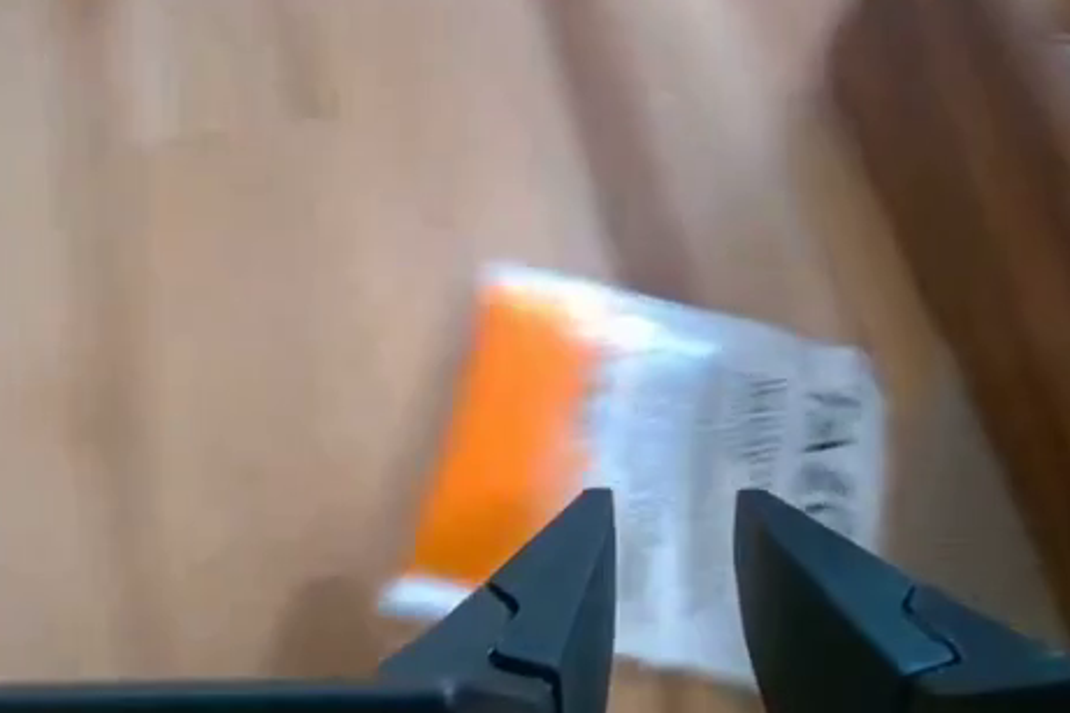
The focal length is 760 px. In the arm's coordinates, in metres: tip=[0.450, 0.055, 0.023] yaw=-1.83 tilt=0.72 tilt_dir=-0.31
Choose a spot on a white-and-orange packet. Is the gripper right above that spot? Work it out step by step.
White-and-orange packet: at (637, 493)
Going straight down, the gripper lands at: (670, 547)
Error right in the picture ≈ -0.007 m
Error up in the picture ≈ 0.010 m
Picture right, in the arm's axes = (cos(yaw), sin(yaw)) = (cos(-1.83), sin(-1.83)) = (-0.256, -0.967)
Picture up, in the arm's axes = (-sin(yaw), cos(yaw)) = (0.967, -0.256)
Move = error right × picture right + error up × picture up = -0.007 × (-0.256, -0.967) + 0.010 × (0.967, -0.256) = (0.011, 0.004) m
New position = tip + move = (0.450, 0.055) + (0.011, 0.004) = (0.461, 0.059) m
Length of the move = √(0.011² + 0.004²) = 0.012 m
Lined up (within 0.02 m)? 0.012 < 0.02, so yes
